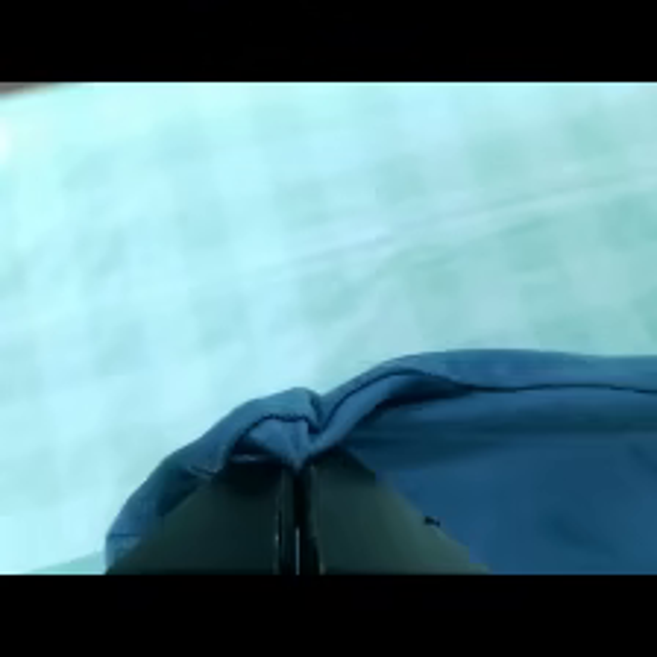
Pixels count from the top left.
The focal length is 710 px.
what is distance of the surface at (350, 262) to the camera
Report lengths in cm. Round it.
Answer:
52cm
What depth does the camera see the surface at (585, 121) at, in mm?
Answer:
535mm
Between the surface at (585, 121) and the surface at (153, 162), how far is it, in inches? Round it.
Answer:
13in
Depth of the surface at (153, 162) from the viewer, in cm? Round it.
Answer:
53cm
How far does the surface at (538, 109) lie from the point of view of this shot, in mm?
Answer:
539mm
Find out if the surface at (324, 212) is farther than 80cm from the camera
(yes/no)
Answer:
no
